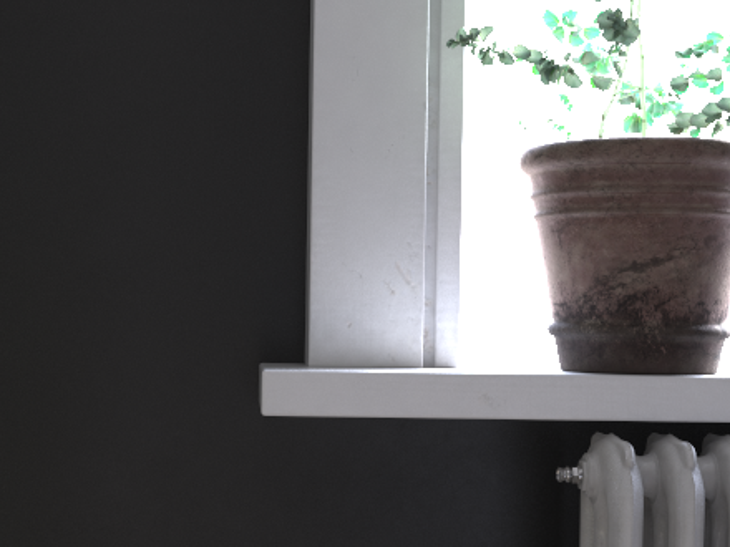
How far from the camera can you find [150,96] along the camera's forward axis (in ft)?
7.93

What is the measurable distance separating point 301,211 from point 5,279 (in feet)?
1.63

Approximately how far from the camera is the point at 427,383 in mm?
2144

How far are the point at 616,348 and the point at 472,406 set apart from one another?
0.77ft

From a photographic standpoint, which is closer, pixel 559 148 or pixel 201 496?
pixel 559 148

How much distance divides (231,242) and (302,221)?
12cm

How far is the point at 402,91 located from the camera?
2.31 m

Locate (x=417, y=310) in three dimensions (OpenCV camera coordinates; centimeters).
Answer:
(8, 6, 230)

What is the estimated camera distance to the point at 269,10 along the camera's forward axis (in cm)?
244

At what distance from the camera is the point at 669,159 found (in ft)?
7.00

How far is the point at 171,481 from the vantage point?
240cm

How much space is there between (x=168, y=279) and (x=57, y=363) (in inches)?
9.1

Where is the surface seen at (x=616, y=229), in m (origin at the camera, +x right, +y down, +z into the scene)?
(0.36, -0.06, 2.17)

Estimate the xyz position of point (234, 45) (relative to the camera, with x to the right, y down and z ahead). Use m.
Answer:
(-0.22, -0.37, 2.43)

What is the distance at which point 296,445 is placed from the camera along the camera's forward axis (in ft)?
7.95

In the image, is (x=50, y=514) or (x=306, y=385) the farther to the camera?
(x=50, y=514)

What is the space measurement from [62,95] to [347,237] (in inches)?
21.1

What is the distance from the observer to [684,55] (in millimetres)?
2316

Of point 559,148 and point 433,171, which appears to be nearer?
point 559,148

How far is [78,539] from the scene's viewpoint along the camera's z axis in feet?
7.83

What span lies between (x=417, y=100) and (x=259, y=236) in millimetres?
347
